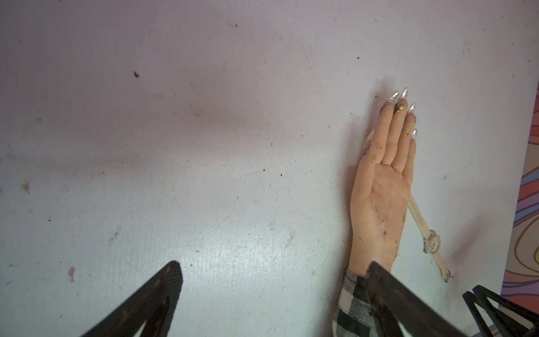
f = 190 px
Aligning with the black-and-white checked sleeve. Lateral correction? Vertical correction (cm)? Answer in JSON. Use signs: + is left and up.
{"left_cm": -9, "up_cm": -14}
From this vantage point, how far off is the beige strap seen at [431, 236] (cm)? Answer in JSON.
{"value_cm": 30}
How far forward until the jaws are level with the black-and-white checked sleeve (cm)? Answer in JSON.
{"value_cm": 5}
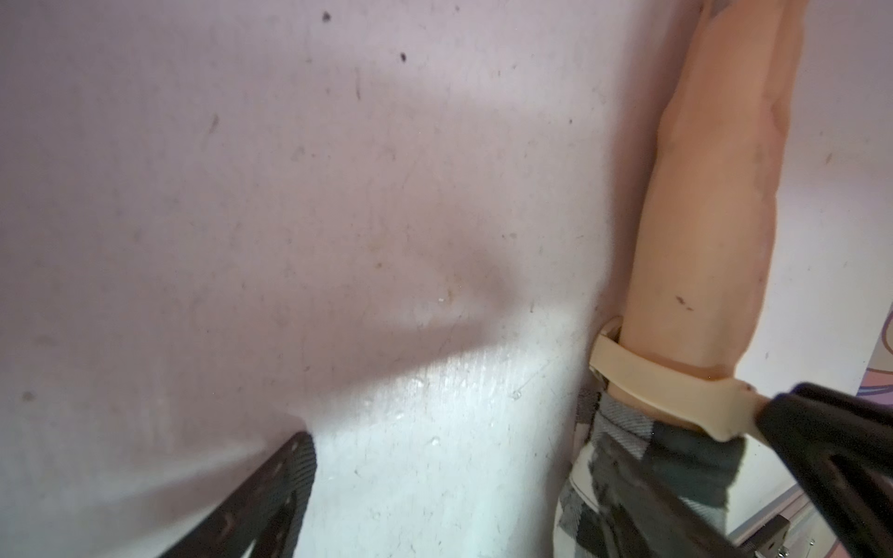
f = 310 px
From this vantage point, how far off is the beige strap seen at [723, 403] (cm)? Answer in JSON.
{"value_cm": 11}
